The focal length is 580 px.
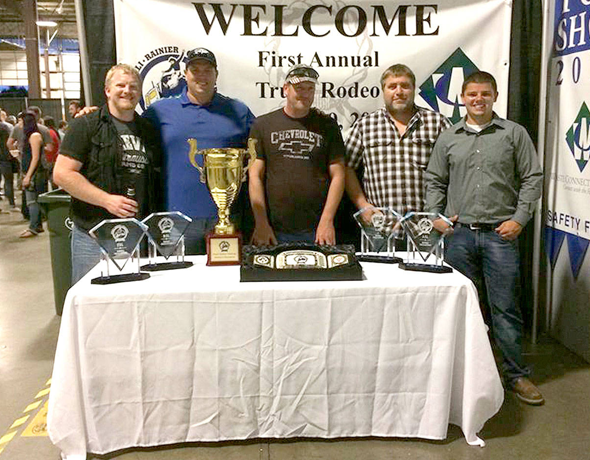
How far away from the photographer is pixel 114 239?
198cm

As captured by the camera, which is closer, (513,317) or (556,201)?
(513,317)

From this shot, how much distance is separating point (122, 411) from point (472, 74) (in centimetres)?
189

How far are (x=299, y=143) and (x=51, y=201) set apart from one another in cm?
181

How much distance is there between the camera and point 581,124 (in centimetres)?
278

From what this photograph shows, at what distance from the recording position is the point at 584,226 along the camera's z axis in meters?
2.81

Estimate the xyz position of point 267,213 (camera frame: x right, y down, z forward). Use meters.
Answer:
(-0.12, -0.07, 2.60)

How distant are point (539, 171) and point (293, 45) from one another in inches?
54.3

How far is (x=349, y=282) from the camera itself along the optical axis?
6.34 ft

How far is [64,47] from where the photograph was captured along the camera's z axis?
71.3ft

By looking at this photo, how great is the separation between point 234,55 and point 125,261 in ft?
4.70

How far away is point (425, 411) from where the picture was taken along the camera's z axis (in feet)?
6.62

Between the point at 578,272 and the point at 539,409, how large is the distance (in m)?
0.84

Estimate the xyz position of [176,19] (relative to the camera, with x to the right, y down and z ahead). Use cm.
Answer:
(-60, -106, 294)

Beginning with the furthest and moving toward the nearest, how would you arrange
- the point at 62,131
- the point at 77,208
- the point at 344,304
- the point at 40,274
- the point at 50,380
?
the point at 62,131
the point at 40,274
the point at 50,380
the point at 77,208
the point at 344,304

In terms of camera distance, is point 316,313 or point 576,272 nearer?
point 316,313

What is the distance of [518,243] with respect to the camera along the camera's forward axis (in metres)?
3.13

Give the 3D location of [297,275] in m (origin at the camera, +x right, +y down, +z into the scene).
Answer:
(0.01, 0.15, 1.95)

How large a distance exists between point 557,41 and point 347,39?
108 cm

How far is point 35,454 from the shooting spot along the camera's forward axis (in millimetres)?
2090

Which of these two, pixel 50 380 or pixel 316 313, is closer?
pixel 316 313

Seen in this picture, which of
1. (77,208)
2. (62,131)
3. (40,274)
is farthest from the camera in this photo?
(62,131)

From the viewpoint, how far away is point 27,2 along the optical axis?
39.9 ft
